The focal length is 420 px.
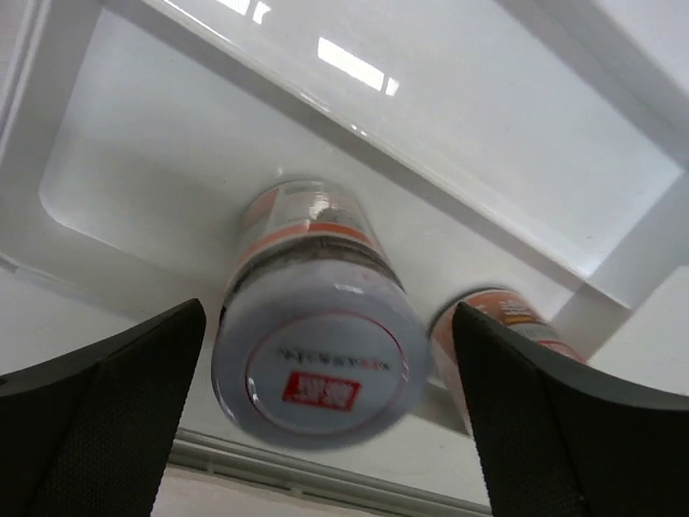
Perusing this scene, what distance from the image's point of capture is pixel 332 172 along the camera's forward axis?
7.41 inches

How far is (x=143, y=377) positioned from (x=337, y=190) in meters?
0.111

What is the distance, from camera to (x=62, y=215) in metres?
0.180

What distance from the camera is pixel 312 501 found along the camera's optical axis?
284 millimetres

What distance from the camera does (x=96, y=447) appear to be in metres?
0.086

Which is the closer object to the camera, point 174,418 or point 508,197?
point 174,418

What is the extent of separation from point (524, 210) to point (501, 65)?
0.070 meters

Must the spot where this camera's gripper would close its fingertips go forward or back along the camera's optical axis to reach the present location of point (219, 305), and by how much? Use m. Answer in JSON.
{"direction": "forward", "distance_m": 0.060}

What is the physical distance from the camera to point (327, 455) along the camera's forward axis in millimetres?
272

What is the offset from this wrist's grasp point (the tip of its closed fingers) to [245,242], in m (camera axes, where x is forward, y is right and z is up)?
(0.003, -0.029, 0.025)

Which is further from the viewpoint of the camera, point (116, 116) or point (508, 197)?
point (508, 197)

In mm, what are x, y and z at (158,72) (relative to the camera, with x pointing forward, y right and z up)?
(162, -72, 74)

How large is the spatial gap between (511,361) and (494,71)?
134 millimetres

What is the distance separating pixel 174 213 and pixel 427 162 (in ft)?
0.379

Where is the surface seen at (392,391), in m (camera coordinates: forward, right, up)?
(0.121, 0.014, -0.036)

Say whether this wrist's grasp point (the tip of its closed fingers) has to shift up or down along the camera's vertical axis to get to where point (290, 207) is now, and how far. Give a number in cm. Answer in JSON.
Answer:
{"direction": "up", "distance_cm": 3.8}

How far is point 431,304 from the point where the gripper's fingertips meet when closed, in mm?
94

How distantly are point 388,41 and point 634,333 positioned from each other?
231 millimetres

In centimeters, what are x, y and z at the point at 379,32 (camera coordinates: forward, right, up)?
(16.5, 1.4, 9.2)

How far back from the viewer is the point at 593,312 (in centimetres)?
22.3

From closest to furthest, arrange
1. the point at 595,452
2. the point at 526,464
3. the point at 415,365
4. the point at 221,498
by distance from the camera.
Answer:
the point at 595,452 → the point at 526,464 → the point at 415,365 → the point at 221,498

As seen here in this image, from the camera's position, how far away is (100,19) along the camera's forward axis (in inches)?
5.94

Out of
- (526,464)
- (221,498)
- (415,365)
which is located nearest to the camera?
(526,464)

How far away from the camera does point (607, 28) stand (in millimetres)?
171

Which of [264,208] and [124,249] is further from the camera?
[124,249]

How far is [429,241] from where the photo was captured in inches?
8.27

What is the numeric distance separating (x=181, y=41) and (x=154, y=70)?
0.015m
